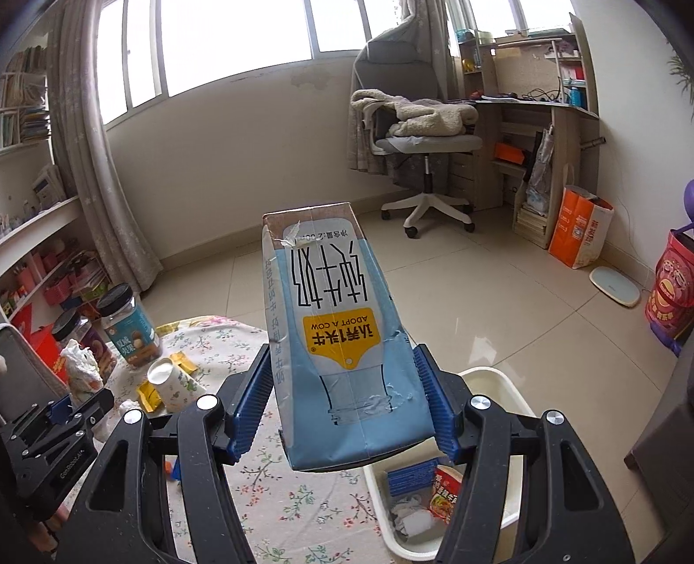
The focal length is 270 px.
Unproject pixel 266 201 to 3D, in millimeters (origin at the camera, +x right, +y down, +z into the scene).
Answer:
(-484, -487, 1544)

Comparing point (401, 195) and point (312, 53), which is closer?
point (312, 53)

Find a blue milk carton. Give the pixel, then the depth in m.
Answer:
(333, 330), 0.095 m

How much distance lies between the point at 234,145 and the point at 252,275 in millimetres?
780

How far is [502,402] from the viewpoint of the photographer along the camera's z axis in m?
0.31

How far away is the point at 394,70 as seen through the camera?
1.21 metres

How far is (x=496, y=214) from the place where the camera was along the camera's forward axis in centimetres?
147.0

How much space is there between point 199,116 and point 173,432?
1674mm

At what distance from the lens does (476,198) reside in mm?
1510

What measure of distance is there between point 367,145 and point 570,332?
4.436 ft

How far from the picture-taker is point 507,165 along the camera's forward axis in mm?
1299

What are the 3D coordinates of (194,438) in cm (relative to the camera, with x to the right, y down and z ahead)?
(-4.1, 4.1, 5.5)

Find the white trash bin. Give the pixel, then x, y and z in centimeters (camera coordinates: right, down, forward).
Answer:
(513, 394), at (22.4, 15.1, 29.0)

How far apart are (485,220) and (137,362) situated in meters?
1.68

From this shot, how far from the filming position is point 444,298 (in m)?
0.90

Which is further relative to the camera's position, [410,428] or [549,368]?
[549,368]

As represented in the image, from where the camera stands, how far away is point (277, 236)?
119 millimetres

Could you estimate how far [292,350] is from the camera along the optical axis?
0.09 meters

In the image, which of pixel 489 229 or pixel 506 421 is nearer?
pixel 506 421

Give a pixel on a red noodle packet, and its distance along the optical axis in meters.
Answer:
[447,492], 0.326 meters
